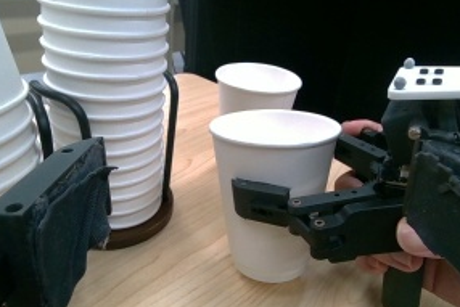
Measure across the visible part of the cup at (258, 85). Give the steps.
Actual size ≈ 8.6 cm
Edges: (218, 89), (302, 82)
Size in the image = √((302 - 218)² + (89 - 82)²) = 84 px
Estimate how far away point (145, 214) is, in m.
0.296
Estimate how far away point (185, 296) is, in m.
0.252
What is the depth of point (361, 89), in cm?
115.8
